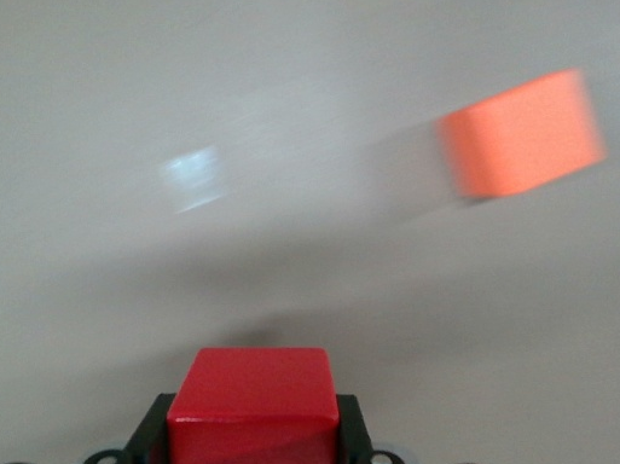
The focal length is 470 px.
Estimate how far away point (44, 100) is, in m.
0.251
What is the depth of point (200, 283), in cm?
26.8
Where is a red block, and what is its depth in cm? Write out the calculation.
Pixel: (253, 412)
Opposite edges: (169, 437), (336, 437)
Size in the image = 336 - 169 = 167 px
Real size ≈ 4.7 cm
Depth = focal length × real size / size in the image = 470 × 4.7 / 167 = 13.2 cm
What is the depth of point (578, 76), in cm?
26.7
